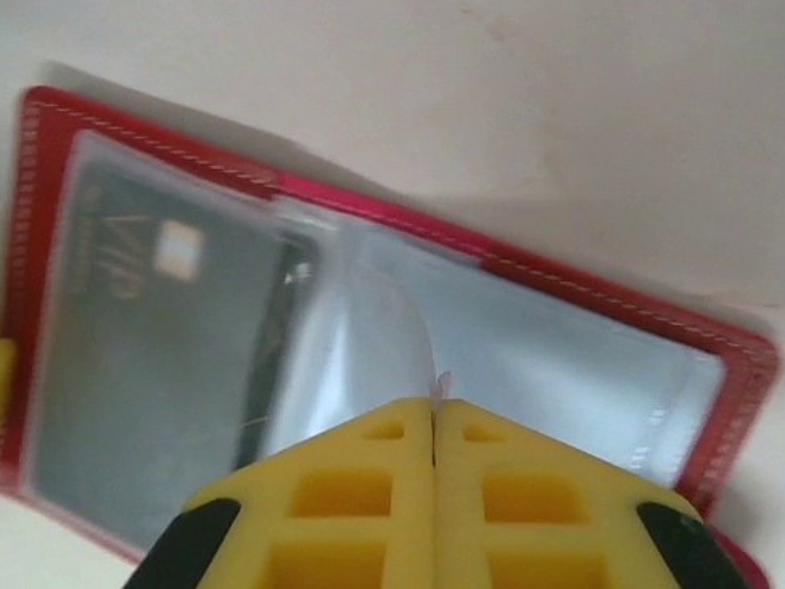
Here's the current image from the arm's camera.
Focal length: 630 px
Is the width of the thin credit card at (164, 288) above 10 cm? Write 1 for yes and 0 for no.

0

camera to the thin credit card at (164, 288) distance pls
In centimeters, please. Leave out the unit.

13.1

